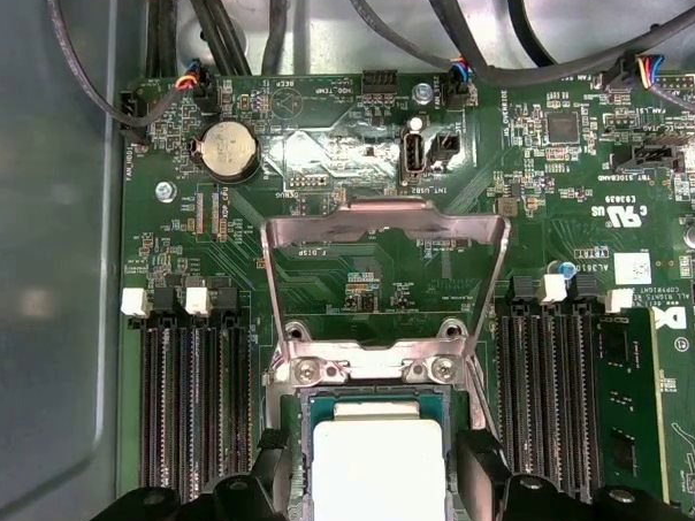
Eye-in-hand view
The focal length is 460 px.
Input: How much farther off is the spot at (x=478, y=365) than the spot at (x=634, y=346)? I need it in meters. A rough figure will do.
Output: 0.02m
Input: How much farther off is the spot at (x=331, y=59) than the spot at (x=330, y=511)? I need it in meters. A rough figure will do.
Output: 0.04m
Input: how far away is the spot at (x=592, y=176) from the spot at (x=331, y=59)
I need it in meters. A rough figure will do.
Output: 0.11m
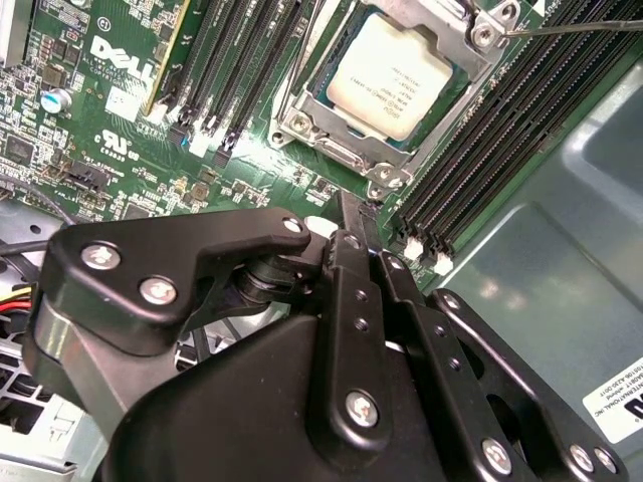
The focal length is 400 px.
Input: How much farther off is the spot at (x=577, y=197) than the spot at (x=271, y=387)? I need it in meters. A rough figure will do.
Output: 0.10m
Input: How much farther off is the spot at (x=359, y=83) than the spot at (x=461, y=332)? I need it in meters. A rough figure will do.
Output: 0.06m
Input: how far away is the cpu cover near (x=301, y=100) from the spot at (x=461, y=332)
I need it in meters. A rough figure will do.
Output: 0.12m
